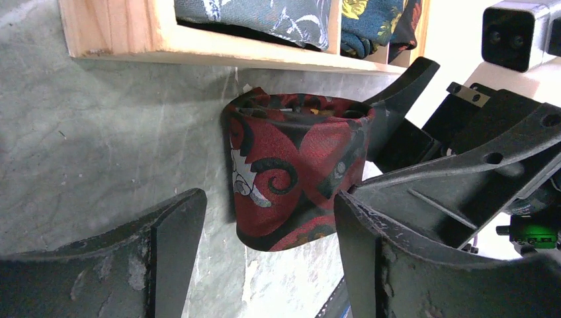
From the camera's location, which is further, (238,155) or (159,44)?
(238,155)

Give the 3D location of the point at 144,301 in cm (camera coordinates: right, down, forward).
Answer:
(-4.0, 4.1, 8.3)

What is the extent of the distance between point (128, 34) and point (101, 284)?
0.062m

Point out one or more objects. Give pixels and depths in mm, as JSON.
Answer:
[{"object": "roll", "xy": [291, 172], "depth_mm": 143}]

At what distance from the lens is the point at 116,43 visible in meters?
0.078

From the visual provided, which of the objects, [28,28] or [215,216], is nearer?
[28,28]

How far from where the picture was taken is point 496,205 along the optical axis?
16.3 centimetres

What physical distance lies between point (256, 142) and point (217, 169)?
1.42 inches

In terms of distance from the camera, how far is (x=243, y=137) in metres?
0.142

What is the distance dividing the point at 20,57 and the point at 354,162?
0.144 meters

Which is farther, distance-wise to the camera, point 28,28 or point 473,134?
point 473,134

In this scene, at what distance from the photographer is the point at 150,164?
0.415ft

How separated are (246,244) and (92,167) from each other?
0.283 ft

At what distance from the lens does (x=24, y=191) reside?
90 millimetres

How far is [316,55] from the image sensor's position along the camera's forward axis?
136 millimetres

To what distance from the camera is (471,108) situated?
218 mm

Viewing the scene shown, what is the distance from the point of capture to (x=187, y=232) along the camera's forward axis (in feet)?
0.394

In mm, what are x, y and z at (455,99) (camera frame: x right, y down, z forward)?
(144, -50, 232)
